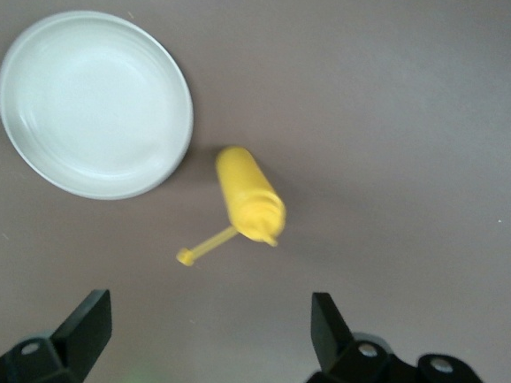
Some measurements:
how far is the yellow bottle seen at (249, 193) off the gripper centerline, left or right? [centimeters] Roughly is fine. Answer in a sentence. -> With respect to the gripper tips, the lateral displacement of the yellow bottle seen at (249, 193) is 2 centimeters right.
What distance along the pointing axis separates the jaws from the yellow bottle seen at (249, 193)? [centimeters] Roughly is fine. Answer in a sentence. -> Projected onto the approach axis, the distance from the fingertips to the yellow bottle seen at (249, 193) comes to 15 centimeters.
